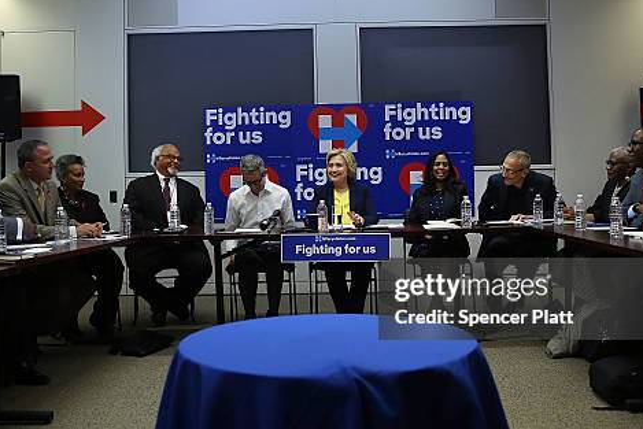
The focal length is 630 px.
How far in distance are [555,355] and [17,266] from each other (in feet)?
9.36

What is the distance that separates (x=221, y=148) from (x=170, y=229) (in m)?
1.88

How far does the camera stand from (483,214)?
191 inches

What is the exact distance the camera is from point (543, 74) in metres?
6.20

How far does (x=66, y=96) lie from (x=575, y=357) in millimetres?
5113

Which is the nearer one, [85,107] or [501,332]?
[501,332]

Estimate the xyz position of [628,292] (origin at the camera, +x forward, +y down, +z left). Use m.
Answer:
(3.20, 0.39, -1.54)

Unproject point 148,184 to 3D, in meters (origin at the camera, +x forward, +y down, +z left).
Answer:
(4.78, -0.23, 1.33)

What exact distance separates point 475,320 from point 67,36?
473 centimetres

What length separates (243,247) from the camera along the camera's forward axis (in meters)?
4.47

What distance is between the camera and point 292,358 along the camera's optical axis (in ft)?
3.93

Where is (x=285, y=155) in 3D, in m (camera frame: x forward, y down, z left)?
(6.09, -0.58, 0.35)

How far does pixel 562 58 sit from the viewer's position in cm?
616

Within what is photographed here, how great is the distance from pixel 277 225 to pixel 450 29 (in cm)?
306

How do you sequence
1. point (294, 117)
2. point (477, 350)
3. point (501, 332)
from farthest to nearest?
point (294, 117) > point (501, 332) > point (477, 350)

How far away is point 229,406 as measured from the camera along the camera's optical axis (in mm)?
1119

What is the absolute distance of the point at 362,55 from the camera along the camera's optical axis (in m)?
6.18

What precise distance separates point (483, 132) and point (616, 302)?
3.05 metres

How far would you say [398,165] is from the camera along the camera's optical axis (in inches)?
240

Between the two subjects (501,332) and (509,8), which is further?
(509,8)

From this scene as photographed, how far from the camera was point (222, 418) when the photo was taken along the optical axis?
112 centimetres

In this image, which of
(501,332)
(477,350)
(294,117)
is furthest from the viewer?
(294,117)
